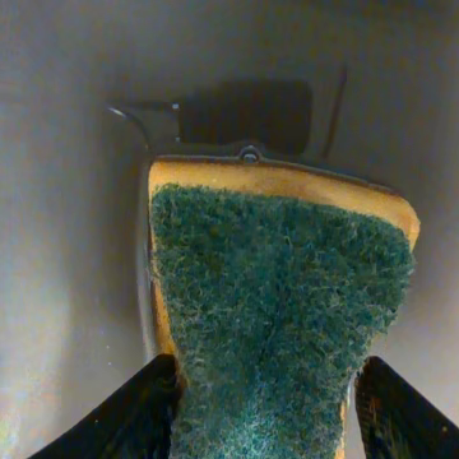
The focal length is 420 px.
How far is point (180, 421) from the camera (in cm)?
7.9
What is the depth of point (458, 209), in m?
0.105
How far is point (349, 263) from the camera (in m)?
0.075
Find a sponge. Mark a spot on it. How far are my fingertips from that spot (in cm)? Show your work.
Where the fingertips would meet: pixel (263, 376), depth: about 9.5 cm
Sponge: pixel (283, 268), depth: about 7.5 cm
Forward = object depth - fingertip depth = 7.5 - 9.5 = -2.0 cm
Right of the fingertips: about 0.4 cm
Down from the fingertips: about -2.7 cm
Distance = sqrt(forward^2 + right^2 + down^2) = sqrt((-2.0)^2 + 0.4^2 + (-2.7)^2) = 3.4 cm
